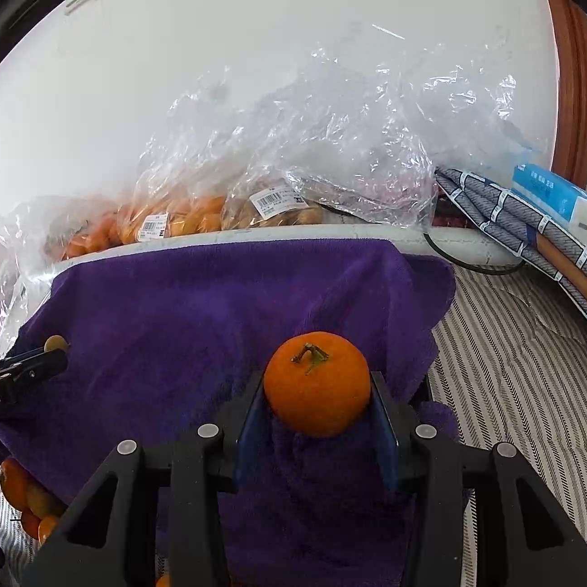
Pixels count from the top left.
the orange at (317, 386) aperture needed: 3.9 centimetres.
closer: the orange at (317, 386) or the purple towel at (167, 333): The orange.
